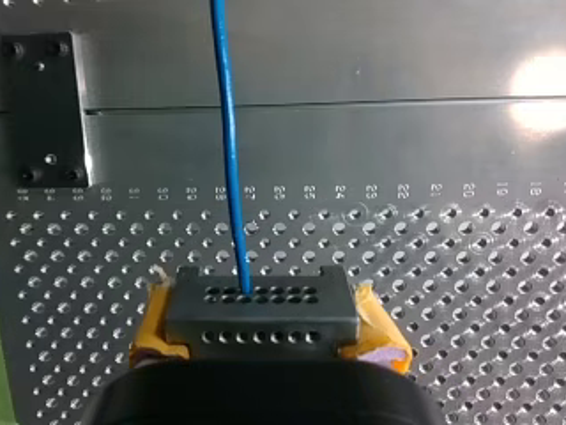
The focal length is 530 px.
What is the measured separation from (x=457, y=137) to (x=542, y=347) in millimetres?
156

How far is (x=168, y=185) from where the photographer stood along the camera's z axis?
0.36 metres

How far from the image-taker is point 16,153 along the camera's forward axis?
13.99 inches

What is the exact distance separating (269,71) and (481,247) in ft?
0.58

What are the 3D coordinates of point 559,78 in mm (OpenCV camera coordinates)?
(163, -79, 329)

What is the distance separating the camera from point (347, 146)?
34.5 centimetres

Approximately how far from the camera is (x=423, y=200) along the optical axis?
1.150 ft

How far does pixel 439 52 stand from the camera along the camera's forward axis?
0.33 m

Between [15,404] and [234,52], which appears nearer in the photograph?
[234,52]

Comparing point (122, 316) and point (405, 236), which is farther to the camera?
point (122, 316)

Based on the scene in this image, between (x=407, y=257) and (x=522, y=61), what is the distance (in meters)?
0.14

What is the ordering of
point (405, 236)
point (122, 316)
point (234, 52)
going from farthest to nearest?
point (122, 316), point (405, 236), point (234, 52)

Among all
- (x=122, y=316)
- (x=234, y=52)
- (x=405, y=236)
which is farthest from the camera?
(x=122, y=316)

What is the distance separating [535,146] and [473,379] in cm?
16.6

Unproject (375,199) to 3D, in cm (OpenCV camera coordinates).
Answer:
(6.0, -0.9, 35.2)

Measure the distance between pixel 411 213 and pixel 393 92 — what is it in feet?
0.26

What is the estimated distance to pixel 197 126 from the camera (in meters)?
0.35

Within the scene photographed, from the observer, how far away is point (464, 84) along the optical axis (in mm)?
332

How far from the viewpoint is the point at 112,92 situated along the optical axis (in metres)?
0.34

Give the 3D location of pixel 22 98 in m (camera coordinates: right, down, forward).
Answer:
(-0.172, -0.075, 0.346)

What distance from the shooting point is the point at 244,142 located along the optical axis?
34.8 centimetres

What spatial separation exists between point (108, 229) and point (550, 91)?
29.6 cm

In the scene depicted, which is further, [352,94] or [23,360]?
[23,360]
